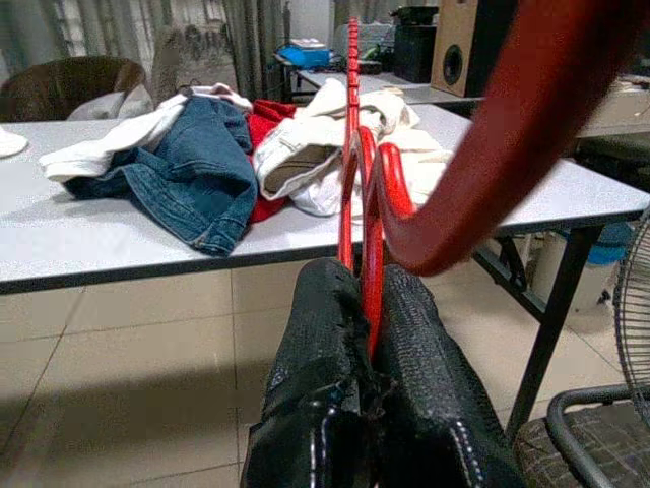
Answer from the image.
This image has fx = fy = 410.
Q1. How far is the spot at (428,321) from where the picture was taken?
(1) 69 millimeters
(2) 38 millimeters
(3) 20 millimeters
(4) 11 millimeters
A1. 1

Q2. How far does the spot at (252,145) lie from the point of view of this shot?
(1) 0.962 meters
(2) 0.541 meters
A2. 2

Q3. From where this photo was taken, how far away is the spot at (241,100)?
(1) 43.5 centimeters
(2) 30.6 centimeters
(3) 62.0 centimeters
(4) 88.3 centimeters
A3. 3

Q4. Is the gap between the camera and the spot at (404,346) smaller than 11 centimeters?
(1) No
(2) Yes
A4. 2

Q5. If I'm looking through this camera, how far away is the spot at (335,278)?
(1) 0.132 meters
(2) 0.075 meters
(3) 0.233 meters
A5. 2

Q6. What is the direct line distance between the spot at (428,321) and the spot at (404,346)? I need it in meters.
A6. 0.007 meters

